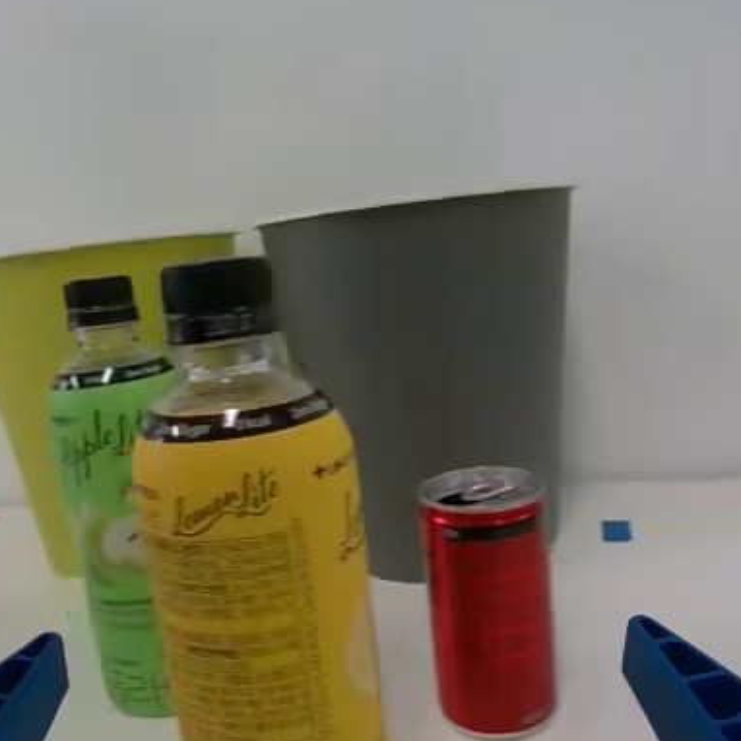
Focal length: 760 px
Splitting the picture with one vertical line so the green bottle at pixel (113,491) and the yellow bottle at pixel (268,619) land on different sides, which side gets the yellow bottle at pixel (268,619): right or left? right
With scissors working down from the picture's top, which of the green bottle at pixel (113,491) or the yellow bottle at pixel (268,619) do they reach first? the green bottle
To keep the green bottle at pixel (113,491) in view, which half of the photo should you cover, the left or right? right
